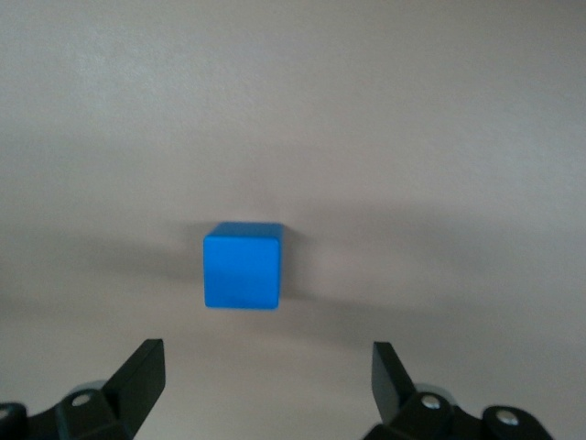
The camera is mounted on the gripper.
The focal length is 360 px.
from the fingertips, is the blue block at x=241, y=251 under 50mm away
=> No
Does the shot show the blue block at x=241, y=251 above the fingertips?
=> Yes
